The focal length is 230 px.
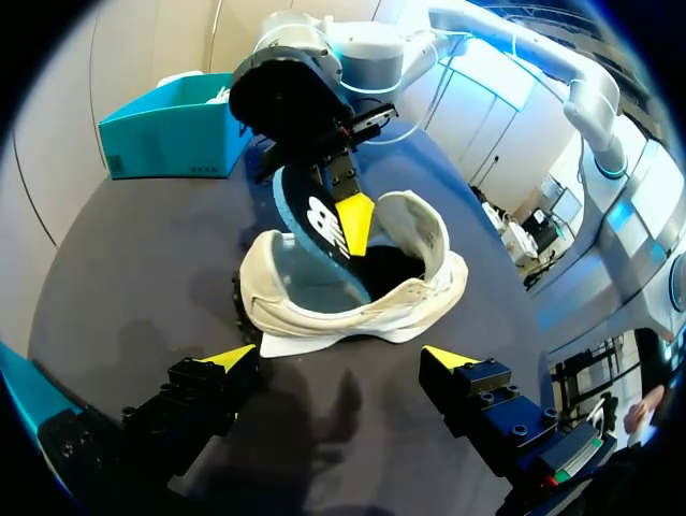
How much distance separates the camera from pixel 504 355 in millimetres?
277

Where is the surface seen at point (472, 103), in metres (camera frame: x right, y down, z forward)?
(1.225, -1.463, 1.512)

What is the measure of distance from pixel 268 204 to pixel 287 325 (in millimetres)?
230

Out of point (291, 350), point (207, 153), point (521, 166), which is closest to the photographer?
point (291, 350)

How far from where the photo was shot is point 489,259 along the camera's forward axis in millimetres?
412

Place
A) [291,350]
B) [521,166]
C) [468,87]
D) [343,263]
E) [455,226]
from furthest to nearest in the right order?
[521,166], [468,87], [455,226], [291,350], [343,263]

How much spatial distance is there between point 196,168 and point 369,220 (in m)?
0.343

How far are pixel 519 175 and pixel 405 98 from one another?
159.1 cm

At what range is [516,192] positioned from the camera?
6.922 ft

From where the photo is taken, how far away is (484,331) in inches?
11.62

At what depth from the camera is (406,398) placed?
8.31 inches

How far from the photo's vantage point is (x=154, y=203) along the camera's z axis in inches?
10.58

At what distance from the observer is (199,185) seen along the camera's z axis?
317 millimetres

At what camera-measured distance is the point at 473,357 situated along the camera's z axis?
10.31 inches

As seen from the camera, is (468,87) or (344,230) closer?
(344,230)

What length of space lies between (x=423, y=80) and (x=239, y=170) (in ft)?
6.544

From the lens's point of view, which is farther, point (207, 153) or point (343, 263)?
point (207, 153)

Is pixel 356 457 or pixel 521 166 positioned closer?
pixel 356 457

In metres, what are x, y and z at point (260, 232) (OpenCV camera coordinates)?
(-0.112, -0.035, 0.294)

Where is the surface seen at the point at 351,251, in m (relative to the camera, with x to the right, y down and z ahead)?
(0.005, -0.004, 0.142)

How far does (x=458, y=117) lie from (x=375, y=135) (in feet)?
7.327

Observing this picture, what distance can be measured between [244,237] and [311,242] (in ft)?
0.692

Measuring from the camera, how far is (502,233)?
2.000 metres
